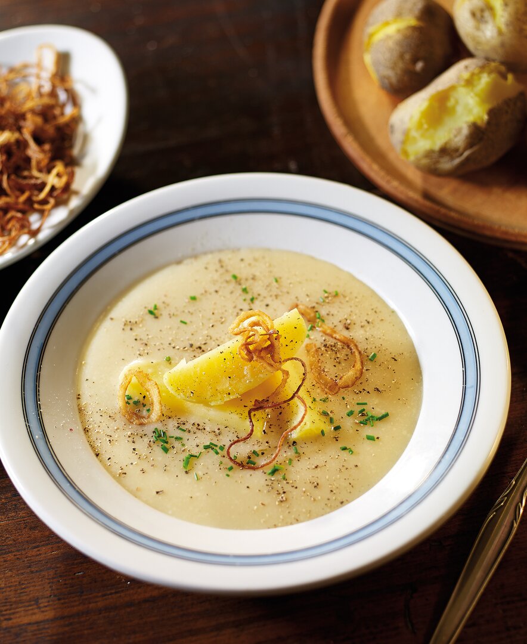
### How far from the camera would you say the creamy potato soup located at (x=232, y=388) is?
The depth of the creamy potato soup located at (x=232, y=388) is 42.9 centimeters.

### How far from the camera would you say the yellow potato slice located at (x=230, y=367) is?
The depth of the yellow potato slice located at (x=230, y=367) is 42.8 centimeters.

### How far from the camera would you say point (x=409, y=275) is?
The depth of point (x=409, y=275) is 45.4 centimeters.

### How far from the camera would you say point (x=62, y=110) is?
The depth of point (x=62, y=110) is 56.5 centimeters.

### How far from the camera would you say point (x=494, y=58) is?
The depth of point (x=494, y=58) is 49.5 centimeters.

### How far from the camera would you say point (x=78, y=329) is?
The depth of point (x=78, y=329) is 45.7 centimeters.

